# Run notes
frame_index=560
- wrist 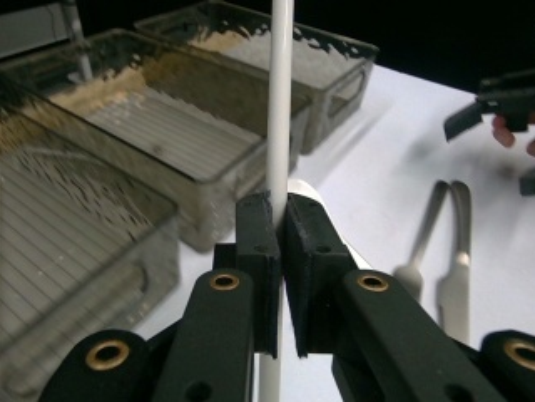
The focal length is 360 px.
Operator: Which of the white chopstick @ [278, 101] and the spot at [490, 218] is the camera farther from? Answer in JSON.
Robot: {"answer": "spot at [490, 218]"}
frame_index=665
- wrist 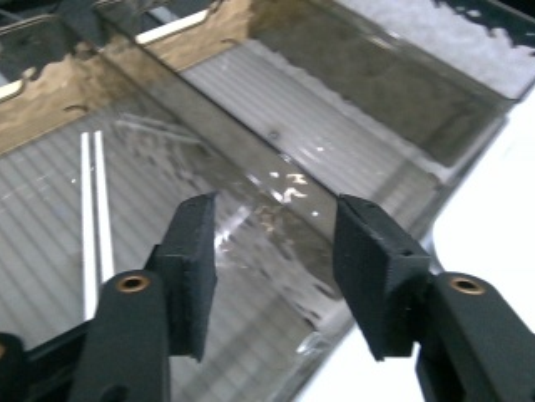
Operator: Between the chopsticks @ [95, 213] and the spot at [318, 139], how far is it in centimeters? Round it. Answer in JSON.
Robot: {"answer_cm": 19}
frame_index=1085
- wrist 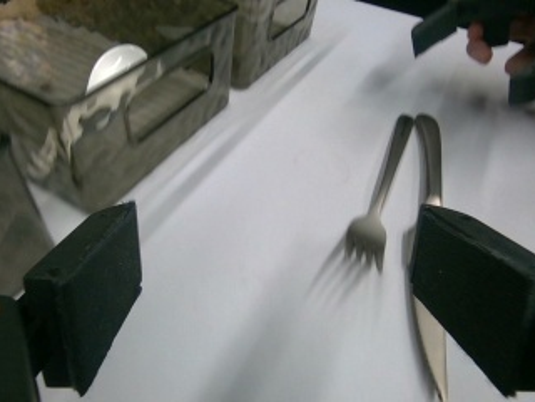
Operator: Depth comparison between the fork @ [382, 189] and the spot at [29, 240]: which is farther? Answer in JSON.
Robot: {"answer": "fork @ [382, 189]"}
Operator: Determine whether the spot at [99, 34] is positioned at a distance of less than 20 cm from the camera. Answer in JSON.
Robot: {"answer": false}
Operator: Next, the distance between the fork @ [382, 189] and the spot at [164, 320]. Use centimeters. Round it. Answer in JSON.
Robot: {"answer_cm": 16}
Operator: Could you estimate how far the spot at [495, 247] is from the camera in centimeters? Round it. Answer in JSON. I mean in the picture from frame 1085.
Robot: {"answer_cm": 8}
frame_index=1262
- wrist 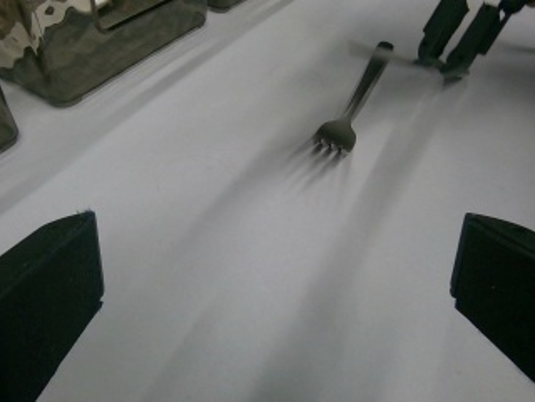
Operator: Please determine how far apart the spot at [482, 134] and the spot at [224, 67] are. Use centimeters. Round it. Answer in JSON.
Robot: {"answer_cm": 18}
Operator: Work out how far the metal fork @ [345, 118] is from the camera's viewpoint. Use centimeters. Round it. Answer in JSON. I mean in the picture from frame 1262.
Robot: {"answer_cm": 24}
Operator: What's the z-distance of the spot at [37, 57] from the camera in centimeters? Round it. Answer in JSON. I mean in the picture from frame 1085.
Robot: {"answer_cm": 30}
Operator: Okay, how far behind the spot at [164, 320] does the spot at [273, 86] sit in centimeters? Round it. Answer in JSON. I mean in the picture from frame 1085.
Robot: {"answer_cm": 15}
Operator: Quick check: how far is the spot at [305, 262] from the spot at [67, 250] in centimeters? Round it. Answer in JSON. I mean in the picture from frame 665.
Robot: {"answer_cm": 15}
